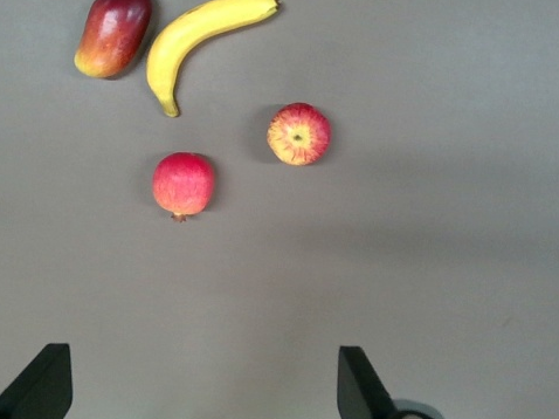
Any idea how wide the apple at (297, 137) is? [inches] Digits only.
2.7
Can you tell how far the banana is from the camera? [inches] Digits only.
20.6
